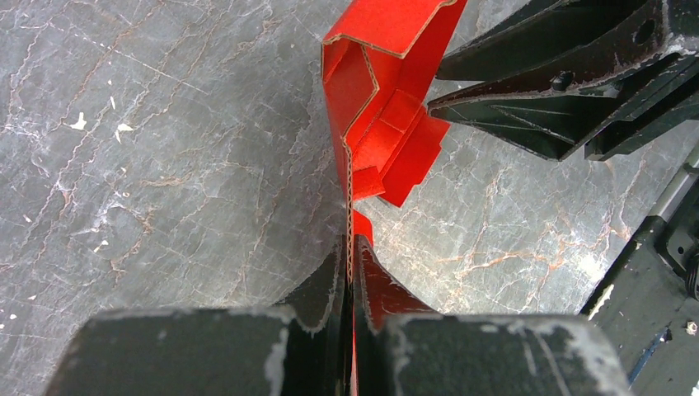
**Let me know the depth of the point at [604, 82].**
13.3 cm

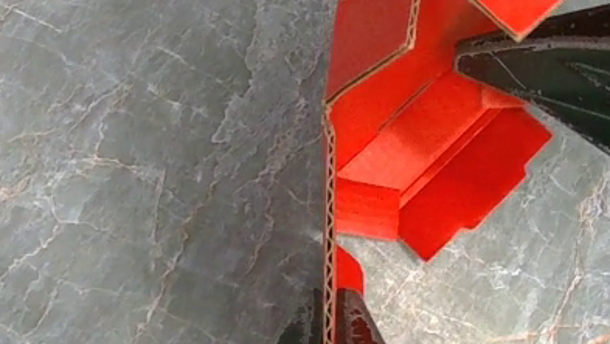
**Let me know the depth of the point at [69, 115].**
24.3 cm

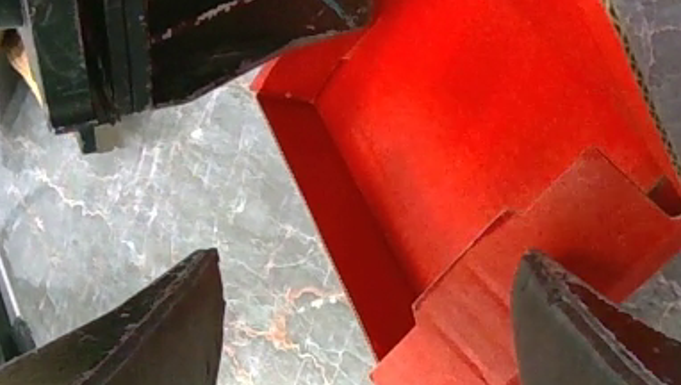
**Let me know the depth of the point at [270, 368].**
26.3 cm

